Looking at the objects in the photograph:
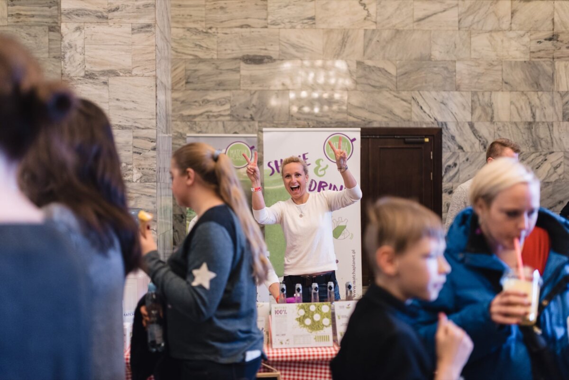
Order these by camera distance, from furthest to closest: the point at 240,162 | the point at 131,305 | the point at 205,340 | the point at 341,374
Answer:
1. the point at 240,162
2. the point at 131,305
3. the point at 205,340
4. the point at 341,374

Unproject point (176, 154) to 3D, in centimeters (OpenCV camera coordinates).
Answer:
(-40, -13, 203)

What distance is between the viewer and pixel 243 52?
7039mm

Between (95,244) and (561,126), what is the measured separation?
7375 millimetres

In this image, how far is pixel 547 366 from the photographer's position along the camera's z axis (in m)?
1.52

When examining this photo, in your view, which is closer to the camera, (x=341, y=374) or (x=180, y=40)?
(x=341, y=374)

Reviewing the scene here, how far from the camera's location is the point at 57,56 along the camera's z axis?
22.5 ft

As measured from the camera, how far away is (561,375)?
156 cm

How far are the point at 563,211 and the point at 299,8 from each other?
4027 mm

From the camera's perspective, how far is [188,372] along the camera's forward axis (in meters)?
1.87

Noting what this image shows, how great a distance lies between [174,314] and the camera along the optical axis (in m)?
1.90

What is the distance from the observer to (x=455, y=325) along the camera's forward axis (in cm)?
147

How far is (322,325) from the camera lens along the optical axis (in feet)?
9.91

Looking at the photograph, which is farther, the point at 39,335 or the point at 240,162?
the point at 240,162

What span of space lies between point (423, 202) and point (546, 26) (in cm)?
282

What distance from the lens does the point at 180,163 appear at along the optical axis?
2.00 metres

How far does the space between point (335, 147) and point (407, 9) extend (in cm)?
215

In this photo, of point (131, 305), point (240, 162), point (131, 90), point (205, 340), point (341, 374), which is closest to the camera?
point (341, 374)

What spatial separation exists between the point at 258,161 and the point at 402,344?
5761 millimetres

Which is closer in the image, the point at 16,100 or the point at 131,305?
the point at 16,100

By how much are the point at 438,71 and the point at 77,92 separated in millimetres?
4473

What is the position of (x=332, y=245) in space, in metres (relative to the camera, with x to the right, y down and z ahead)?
(0.33, 0.38, 3.89)

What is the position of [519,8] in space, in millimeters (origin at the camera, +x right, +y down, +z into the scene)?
(3066, -2365, 7250)
